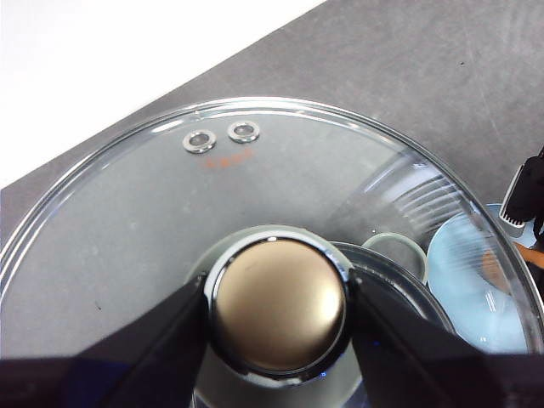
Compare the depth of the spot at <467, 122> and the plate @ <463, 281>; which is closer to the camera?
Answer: The plate @ <463, 281> is closer.
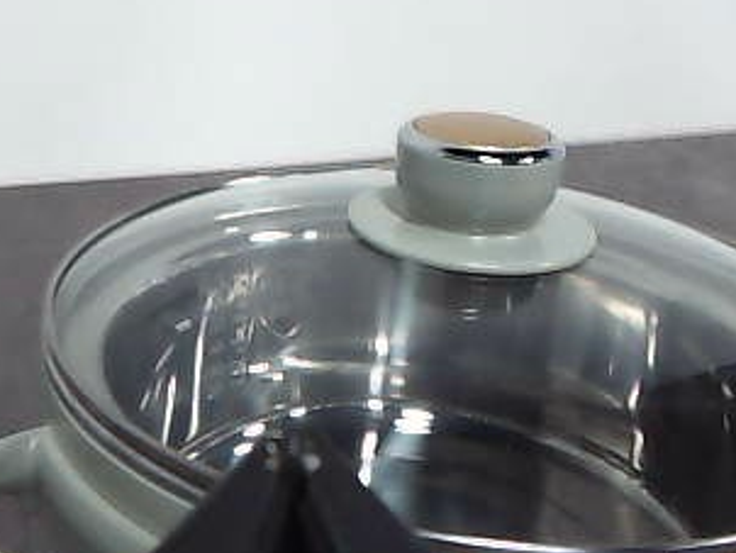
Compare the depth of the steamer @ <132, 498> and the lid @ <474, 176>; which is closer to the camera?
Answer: The steamer is closer.
